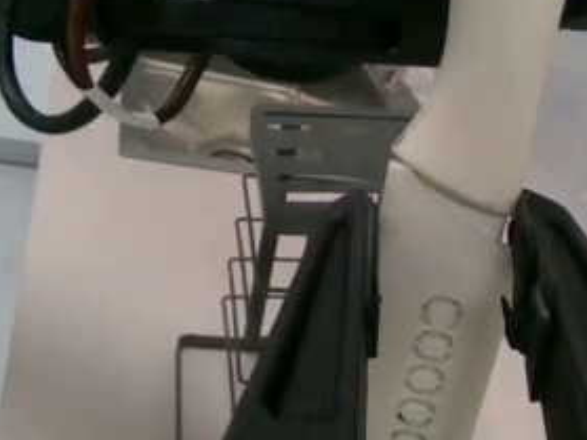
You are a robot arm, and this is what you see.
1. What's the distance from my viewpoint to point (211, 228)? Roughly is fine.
63 cm
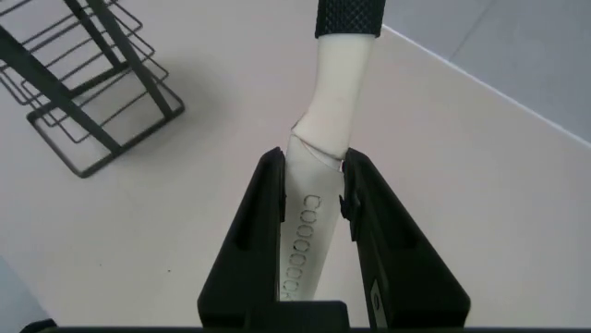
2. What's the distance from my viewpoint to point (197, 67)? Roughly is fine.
44 cm
